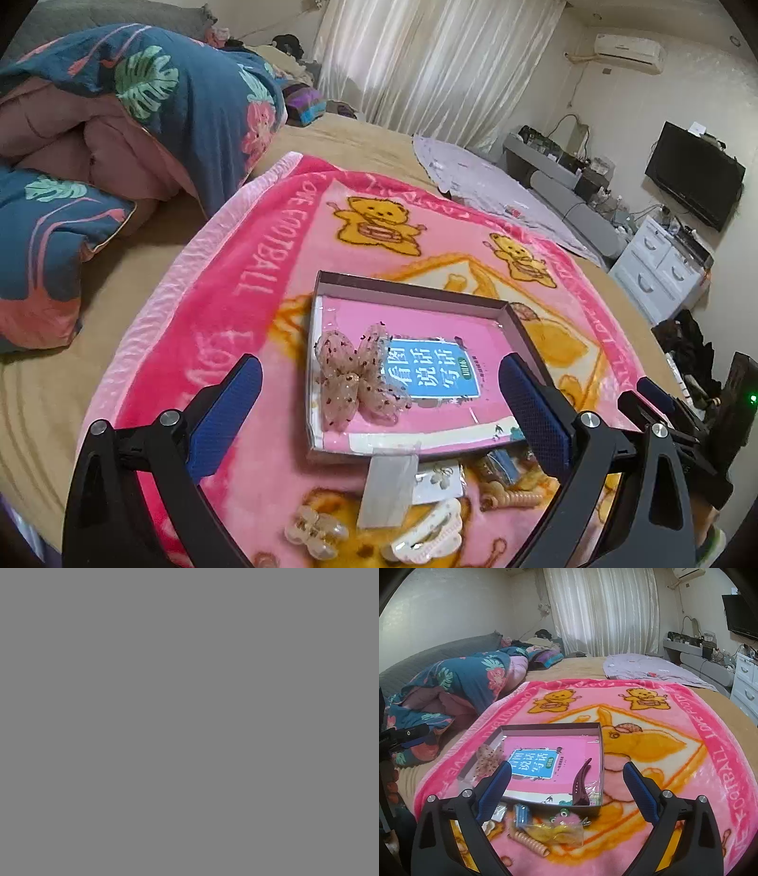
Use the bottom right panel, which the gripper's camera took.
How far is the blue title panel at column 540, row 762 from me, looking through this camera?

around 30.9 cm

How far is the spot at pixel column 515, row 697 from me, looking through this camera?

around 65.7 cm

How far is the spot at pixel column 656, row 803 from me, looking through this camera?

around 6.1 cm

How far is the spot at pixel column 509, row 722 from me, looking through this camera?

around 50.6 cm

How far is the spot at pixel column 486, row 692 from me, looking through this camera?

around 55.5 cm

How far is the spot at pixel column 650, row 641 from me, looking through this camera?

around 207.3 cm

